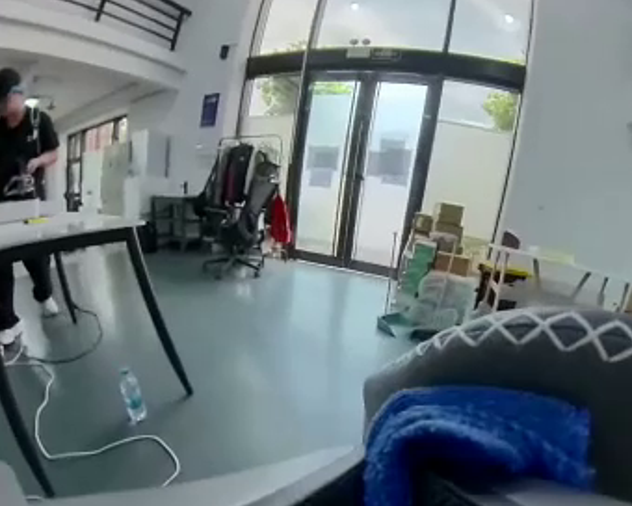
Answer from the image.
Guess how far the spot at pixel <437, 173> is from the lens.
About 3.11 m.
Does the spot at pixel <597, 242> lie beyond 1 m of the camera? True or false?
True
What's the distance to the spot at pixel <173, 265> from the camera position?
It's about 3.58 m away.
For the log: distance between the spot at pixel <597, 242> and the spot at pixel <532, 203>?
Best guess: 0.89 m.
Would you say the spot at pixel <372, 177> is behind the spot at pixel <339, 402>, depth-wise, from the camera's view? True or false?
True
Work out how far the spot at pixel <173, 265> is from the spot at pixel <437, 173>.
Best guess: 3.40 m.
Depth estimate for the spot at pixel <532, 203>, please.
Somewhere near 2.43 m.
